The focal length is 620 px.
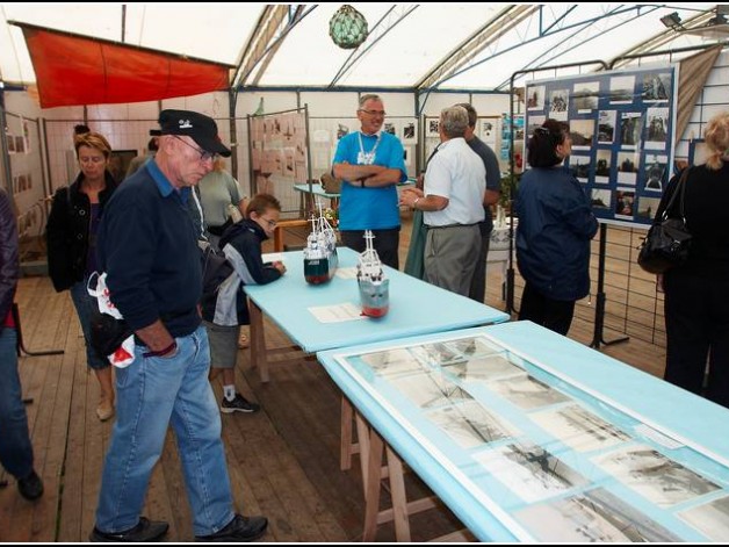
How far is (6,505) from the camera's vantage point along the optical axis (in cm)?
250

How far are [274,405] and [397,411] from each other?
6.69ft

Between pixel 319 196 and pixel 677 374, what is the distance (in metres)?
6.19

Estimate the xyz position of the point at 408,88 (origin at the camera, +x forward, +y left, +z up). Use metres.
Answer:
(12.57, -0.88, 3.73)

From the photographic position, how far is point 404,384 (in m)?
1.64

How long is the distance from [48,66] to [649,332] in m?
4.70

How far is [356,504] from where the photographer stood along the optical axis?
8.01 feet

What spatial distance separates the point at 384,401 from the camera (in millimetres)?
1528

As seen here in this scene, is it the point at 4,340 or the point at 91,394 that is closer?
the point at 4,340

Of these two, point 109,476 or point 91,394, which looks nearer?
point 109,476

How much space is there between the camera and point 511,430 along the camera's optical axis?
1.37 m

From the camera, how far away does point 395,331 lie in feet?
7.00

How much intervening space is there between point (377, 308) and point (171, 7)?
6941mm

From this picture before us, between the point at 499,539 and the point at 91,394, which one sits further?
the point at 91,394

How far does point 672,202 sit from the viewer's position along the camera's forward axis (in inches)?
98.4

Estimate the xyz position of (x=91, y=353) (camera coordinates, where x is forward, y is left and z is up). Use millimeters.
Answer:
(3148, 1362, -399)

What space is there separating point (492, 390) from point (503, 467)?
0.39 metres

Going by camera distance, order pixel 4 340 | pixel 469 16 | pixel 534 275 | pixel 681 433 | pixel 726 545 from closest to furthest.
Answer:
pixel 726 545
pixel 681 433
pixel 4 340
pixel 534 275
pixel 469 16

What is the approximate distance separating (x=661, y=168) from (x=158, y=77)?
12.4 feet

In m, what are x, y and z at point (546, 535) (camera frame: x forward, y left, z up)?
(1.01, -0.30, -0.43)

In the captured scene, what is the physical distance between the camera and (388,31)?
10.3 metres

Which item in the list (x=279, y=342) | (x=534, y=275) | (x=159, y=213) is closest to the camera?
(x=159, y=213)

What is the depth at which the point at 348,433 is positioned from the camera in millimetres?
2630
